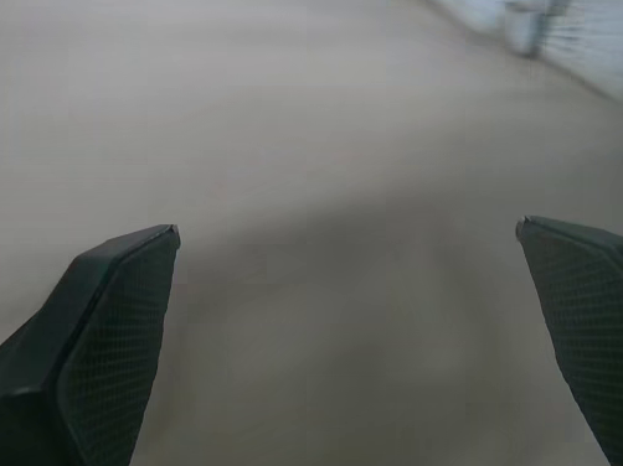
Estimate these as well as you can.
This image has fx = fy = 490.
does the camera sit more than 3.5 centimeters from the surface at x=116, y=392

Yes

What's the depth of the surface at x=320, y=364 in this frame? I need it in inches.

4.5 inches

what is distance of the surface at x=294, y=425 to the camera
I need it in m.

0.100 meters

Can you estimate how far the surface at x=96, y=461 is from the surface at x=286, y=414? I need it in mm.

46 millimeters

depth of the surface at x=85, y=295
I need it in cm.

6.6 centimeters

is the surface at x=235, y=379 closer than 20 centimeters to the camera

Yes

